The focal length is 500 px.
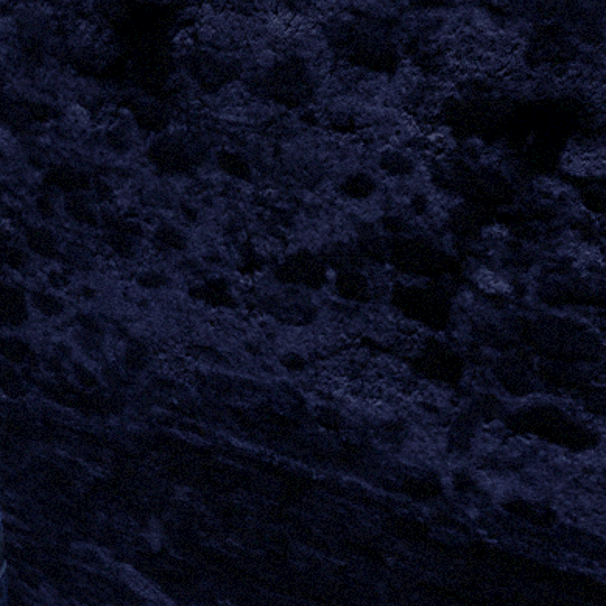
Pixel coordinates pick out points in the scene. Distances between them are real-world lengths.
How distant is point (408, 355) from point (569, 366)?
1.64 feet

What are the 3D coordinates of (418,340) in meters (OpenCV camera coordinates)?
(0.39, 0.12, 1.66)

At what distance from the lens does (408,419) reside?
177 centimetres

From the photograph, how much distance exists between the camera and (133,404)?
2.30 metres

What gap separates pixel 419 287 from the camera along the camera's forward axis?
160 cm

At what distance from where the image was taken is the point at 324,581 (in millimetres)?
2187

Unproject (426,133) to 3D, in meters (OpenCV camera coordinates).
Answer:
(0.37, -0.51, 1.43)

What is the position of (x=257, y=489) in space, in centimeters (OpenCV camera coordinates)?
(-18, 77, 216)

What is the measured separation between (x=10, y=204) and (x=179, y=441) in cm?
124

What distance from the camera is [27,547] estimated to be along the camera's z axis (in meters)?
2.99

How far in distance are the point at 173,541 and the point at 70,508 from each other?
62 cm

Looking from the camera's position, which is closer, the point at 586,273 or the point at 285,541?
the point at 586,273

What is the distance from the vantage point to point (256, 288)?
1.85m

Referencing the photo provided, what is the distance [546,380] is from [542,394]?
50 millimetres

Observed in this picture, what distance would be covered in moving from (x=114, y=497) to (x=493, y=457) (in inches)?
71.4

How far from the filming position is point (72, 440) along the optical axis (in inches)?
99.9

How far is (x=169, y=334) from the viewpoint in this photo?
82.1 inches

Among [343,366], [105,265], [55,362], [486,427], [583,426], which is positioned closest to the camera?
[583,426]

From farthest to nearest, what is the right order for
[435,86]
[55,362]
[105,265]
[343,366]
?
[55,362], [105,265], [343,366], [435,86]

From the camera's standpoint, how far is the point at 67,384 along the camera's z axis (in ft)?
7.95

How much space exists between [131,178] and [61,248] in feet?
1.65

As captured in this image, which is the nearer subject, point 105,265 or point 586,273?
point 586,273

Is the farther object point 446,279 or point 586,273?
point 446,279
